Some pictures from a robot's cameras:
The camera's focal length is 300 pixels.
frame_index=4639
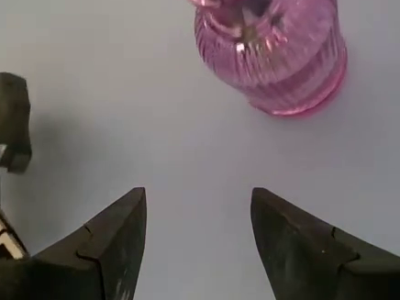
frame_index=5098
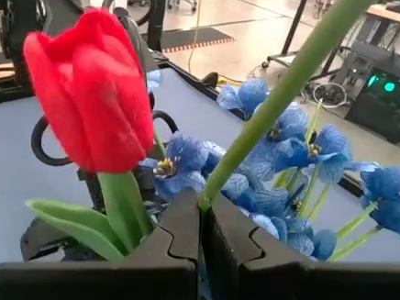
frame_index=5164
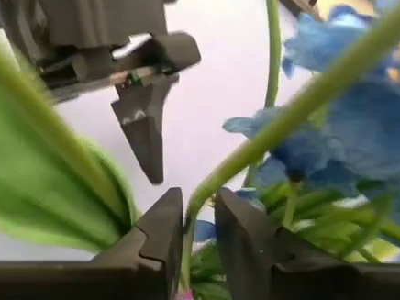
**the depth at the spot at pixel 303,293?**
about 4.9 cm

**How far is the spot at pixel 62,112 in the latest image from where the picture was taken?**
about 31.8 cm

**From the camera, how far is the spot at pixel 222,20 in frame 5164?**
about 46.8 cm

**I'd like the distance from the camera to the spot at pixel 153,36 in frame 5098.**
about 286.8 cm

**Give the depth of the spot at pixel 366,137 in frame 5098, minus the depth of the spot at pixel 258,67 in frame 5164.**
231.6 cm

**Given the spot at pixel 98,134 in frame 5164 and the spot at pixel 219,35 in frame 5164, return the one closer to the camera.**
the spot at pixel 98,134 in frame 5164

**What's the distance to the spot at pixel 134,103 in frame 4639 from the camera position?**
about 27.6 cm

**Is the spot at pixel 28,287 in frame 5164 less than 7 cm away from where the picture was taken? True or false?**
true

